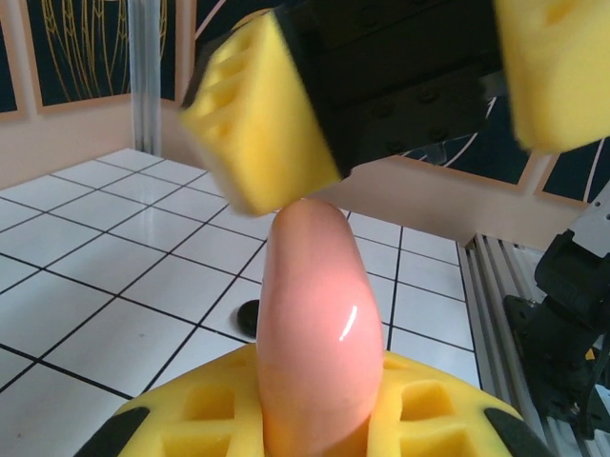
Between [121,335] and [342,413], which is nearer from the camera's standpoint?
[342,413]

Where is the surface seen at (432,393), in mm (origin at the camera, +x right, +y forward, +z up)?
(24, 69, -30)

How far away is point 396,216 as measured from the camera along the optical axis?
765 mm

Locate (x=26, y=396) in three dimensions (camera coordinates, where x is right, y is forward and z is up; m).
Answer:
(-0.222, 0.299, -0.133)

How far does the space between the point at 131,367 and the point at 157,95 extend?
24.96 inches

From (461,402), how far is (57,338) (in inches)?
15.51

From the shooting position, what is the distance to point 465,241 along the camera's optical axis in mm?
748

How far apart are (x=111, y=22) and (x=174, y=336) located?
60.9cm

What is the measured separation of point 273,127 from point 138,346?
0.336 meters

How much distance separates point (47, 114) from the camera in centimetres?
60.3

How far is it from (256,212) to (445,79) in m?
0.086

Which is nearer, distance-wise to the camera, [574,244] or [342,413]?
[342,413]

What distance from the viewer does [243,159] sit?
0.078 metres

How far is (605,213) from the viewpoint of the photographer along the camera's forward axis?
1.193 ft

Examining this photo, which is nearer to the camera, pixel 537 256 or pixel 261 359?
pixel 261 359

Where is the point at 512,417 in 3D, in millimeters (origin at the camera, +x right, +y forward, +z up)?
(34, 60, -30)

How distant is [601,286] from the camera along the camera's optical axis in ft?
1.171

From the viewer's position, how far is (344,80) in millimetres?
136

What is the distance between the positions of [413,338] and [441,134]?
0.353 meters

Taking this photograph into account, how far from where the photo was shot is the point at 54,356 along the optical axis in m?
0.334

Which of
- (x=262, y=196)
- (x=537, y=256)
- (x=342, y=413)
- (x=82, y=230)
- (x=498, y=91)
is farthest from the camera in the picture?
(x=537, y=256)

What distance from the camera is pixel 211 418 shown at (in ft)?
0.224

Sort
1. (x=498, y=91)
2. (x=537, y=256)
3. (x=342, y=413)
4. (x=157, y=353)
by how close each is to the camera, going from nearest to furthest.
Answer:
1. (x=342, y=413)
2. (x=498, y=91)
3. (x=157, y=353)
4. (x=537, y=256)
